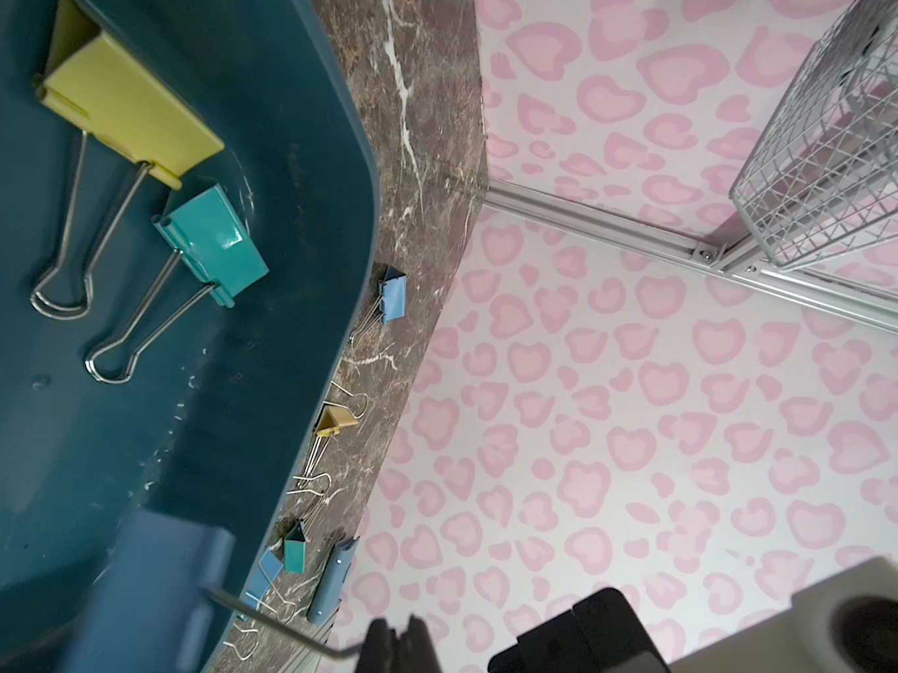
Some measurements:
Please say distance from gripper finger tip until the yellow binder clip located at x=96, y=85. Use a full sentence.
The yellow binder clip located at x=96, y=85 sits 15.7 cm from the gripper's fingertips.
